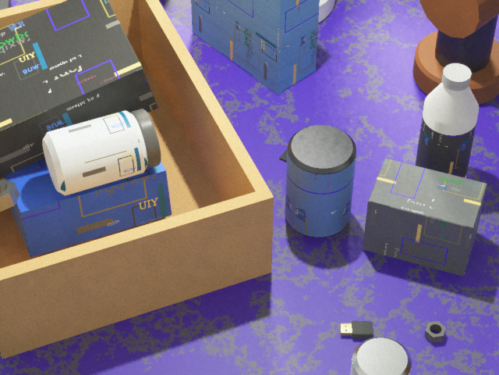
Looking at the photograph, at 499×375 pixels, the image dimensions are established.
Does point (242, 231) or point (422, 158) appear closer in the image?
point (242, 231)

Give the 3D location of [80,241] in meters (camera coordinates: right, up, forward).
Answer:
(-0.184, -0.058, 1.337)

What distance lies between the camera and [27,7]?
1.457 metres

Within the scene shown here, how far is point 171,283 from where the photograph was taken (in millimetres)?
1280

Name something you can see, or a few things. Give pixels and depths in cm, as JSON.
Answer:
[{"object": "USB stick", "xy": [358, 330], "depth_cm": 127.3}, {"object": "bottle", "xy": [448, 123], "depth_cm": 133.4}]

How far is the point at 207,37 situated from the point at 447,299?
497 millimetres

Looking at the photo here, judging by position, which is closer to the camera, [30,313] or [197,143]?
[30,313]

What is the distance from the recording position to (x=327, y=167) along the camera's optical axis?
50.84 inches

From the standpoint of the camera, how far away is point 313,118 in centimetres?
150.3

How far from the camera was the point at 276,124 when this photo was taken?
1495mm

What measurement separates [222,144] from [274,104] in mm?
213

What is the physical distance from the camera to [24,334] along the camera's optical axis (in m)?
1.243

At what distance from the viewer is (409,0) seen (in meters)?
1.663

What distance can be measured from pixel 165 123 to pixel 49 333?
341 millimetres

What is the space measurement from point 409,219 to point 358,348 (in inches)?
9.20

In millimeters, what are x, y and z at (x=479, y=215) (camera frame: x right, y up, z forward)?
(247, -30, 1322)

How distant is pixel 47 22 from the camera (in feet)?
4.577
